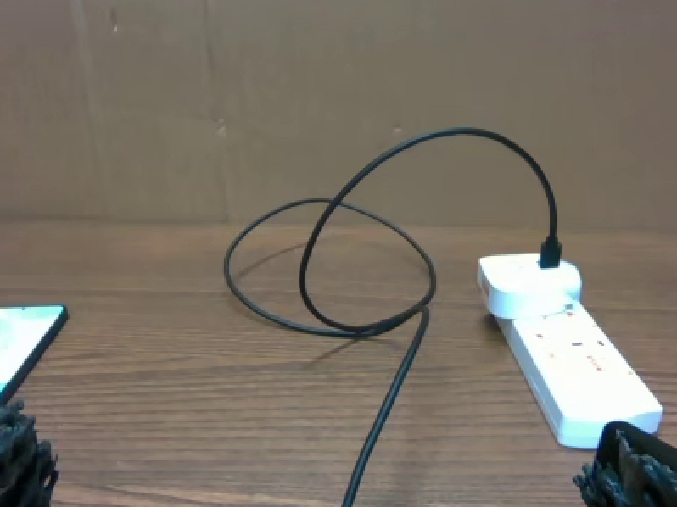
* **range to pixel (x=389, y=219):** 25.1 in
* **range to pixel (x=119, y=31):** 22.2 in
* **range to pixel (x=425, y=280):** 20.5 in
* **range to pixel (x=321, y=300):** 19.2 in
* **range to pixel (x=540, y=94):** 22.1 in
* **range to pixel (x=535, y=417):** 14.0 in
